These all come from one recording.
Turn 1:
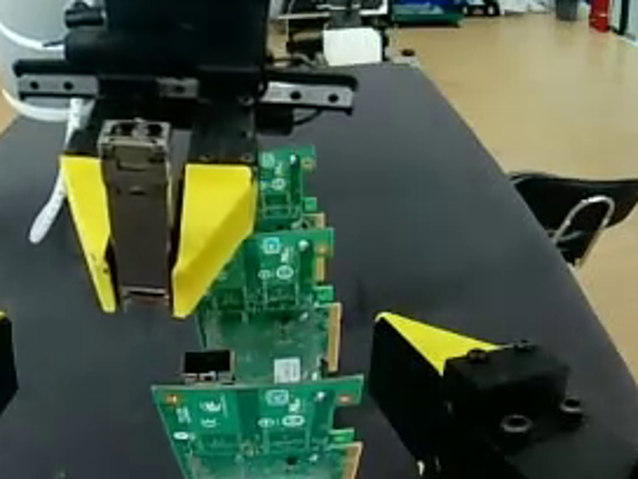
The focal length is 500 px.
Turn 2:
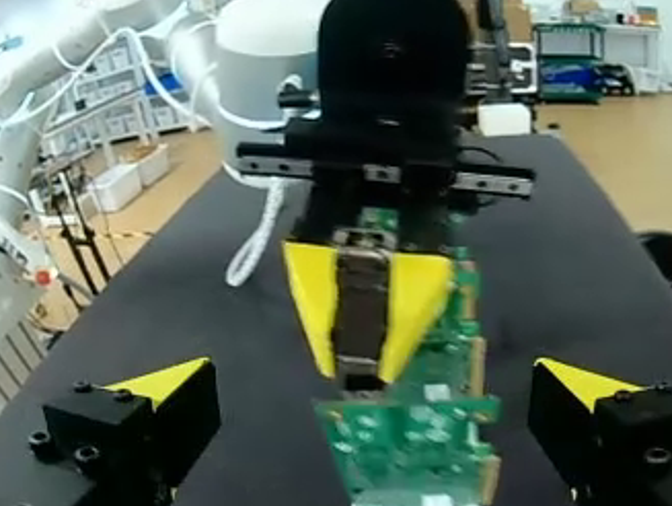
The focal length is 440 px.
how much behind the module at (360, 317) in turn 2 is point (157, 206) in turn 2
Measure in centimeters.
274.6 cm
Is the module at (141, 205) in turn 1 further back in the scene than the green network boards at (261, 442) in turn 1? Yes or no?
no
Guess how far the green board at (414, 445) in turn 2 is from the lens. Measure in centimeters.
15.8 cm
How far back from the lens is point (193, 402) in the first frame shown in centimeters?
14.7 cm
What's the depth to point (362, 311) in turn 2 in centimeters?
14.0 cm
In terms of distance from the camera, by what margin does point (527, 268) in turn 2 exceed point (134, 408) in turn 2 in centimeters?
35.0 cm
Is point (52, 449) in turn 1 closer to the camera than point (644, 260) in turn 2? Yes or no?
yes
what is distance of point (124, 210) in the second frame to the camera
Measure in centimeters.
297.6 cm
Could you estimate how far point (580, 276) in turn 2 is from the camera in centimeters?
39.2 cm
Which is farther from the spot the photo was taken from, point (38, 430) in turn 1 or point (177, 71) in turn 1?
point (38, 430) in turn 1
